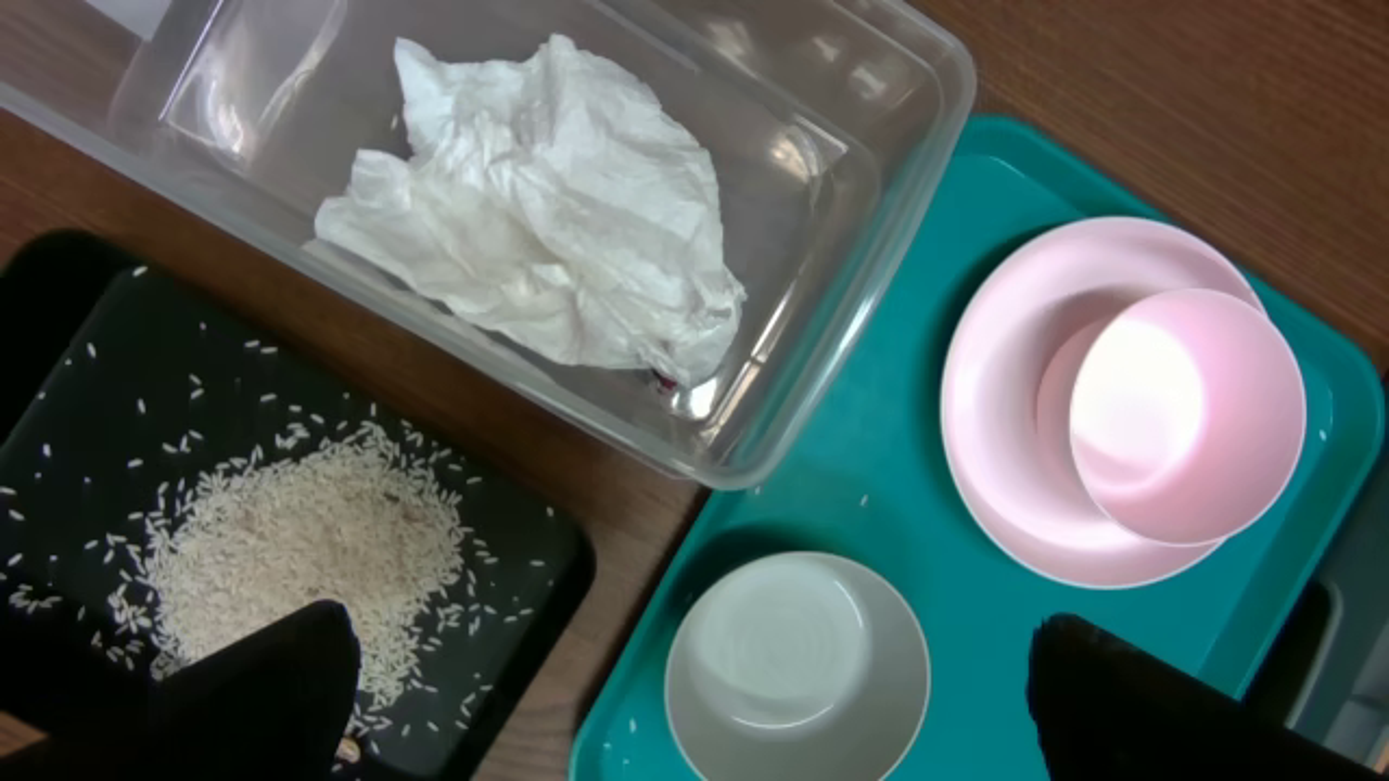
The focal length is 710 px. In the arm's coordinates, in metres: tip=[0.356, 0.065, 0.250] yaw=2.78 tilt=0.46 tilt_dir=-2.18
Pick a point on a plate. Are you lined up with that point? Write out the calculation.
Plate: pixel (1097, 263)
Going straight down, the gripper lands at: (630, 452)
Offset right in the picture ≈ 0.235 m
Offset up in the picture ≈ 0.100 m
Picture right, in the arm's axes = (cos(yaw), sin(yaw)) = (cos(2.78), sin(2.78)) = (-0.935, 0.354)
Picture up, in the arm's axes = (-sin(yaw), cos(yaw)) = (-0.354, -0.935)
Move = offset right * picture right + offset up * picture up = 0.235 * (-0.935, 0.354) + 0.100 * (-0.354, -0.935) = (-0.255, -0.010) m
Target = tip + move = (0.356, 0.065) + (-0.255, -0.010) = (0.101, 0.055) m
Length of the move = sqrt((-0.255)^2 + (-0.010)^2) = 0.255 m
Lined up (within 0.02 m)? 0.255 >= 0.02, so no
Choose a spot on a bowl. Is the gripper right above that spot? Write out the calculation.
Bowl: pixel (797, 669)
Going straight down, the gripper lands at: (630, 452)
Offset right in the picture ≈ 0.085 m
Offset up in the picture ≈ -0.109 m
Picture right, in the arm's axes = (cos(yaw), sin(yaw)) = (cos(2.78), sin(2.78)) = (-0.935, 0.354)
Picture up, in the arm's axes = (-sin(yaw), cos(yaw)) = (-0.354, -0.935)
Move = offset right * picture right + offset up * picture up = 0.085 * (-0.935, 0.354) + (-0.109) * (-0.354, -0.935) = (-0.041, 0.132) m
Target = tip + move = (0.356, 0.065) + (-0.041, 0.132) = (0.315, 0.197) m
Length of the move = sqrt((-0.041)^2 + 0.132^2) = 0.138 m
Lined up (within 0.02 m)? 0.138 >= 0.02, so no
